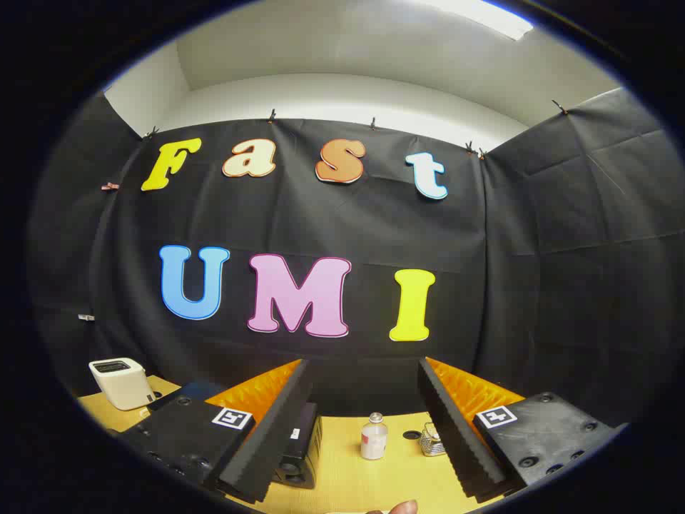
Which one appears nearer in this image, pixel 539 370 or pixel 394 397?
pixel 539 370

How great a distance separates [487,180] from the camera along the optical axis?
3.082ft

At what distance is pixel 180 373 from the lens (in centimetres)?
66.2

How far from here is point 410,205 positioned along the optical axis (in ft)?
2.91

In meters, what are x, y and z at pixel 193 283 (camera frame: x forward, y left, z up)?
(0.749, 0.563, -0.104)

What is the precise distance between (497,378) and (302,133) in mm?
1471

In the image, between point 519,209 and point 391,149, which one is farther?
point 391,149

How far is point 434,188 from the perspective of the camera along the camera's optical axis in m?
0.91

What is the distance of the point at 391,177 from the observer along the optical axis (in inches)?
35.43

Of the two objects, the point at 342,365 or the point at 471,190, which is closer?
the point at 342,365

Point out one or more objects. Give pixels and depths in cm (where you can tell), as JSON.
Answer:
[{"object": "small wire basket", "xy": [433, 440]}, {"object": "white cap", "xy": [377, 417], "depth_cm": 38.4}, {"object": "wooden table", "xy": [358, 479]}, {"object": "white toaster", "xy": [121, 383]}, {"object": "black boxy appliance", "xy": [302, 450]}]

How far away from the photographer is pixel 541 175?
605 millimetres

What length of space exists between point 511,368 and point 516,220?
688mm

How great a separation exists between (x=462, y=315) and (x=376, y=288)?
1.256 feet

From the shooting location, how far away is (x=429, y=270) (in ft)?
2.76

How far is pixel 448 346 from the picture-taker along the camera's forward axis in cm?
79.1

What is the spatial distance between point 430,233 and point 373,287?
1.113 feet

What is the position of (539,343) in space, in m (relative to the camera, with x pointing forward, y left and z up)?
(0.540, -0.679, -0.342)
